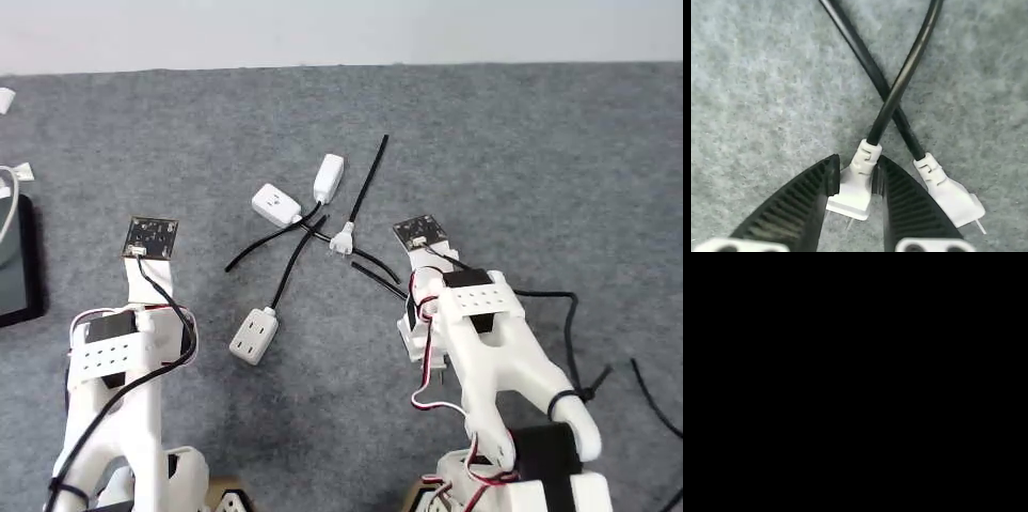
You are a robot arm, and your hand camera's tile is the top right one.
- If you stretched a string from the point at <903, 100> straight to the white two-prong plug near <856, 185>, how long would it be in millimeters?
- Straight line: 46 mm.
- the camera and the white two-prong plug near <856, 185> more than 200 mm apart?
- No
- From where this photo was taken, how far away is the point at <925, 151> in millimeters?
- Roughly 130 mm.
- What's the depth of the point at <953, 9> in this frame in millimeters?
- That's 107 mm.
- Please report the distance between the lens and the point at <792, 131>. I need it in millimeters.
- It's about 125 mm away.
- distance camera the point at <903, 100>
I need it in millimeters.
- About 120 mm from the camera.
